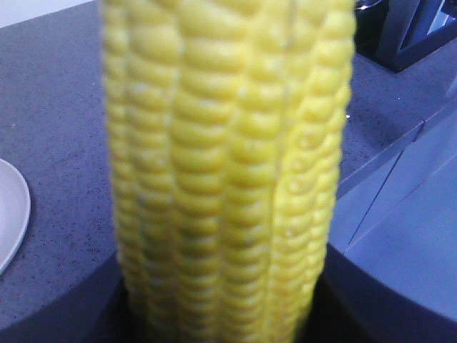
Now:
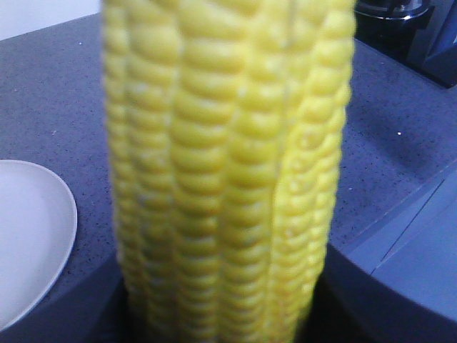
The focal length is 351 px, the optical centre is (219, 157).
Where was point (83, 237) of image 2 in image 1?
[38, 224]
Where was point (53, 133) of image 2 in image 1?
[12, 126]
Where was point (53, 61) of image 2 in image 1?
[14, 58]
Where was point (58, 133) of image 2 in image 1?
[16, 126]
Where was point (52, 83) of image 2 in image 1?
[12, 78]
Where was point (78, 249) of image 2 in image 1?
[33, 235]
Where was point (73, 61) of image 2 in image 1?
[34, 57]
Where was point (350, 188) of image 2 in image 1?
hidden
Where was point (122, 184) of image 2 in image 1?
on the gripper
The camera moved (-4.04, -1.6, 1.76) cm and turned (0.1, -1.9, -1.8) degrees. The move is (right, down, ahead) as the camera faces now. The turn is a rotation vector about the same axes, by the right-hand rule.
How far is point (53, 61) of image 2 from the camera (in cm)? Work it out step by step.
Match in image 1: (14, 58)
Lens distortion: small
Corrected for the turn = (14, 58) rotated by (-0.1, 1.9, 1.8) degrees = (33, 54)
Shift in x = 33 - 53 = -20 px
Pixels from centre = 33 - 219 = -186 px
Depth = (focal length * move right - pixels from centre * move ahead) / shift = (351 * (-4.04) - (-186) * 1.76) / (-20) = (-1418.04 - (-327.36)) / (-20) = -1090.68 / (-20) = 54.5 cm
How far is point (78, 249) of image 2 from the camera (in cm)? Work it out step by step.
Match in image 1: (33, 235)
Lens distortion: small
Corrected for the turn = (33, 235) rotated by (-0.1, 1.9, 1.8) degrees = (45, 229)
Shift in x = 45 - 78 = -33 px
Pixels from centre = 45 - 219 = -174 px
Depth = (focal length * move right - pixels from centre * move ahead) / shift = (351 * (-4.04) - (-174) * 1.76) / (-33) = (-1418.04 - (-306.24)) / (-33) = -1111.8 / (-33) = 33.7 cm
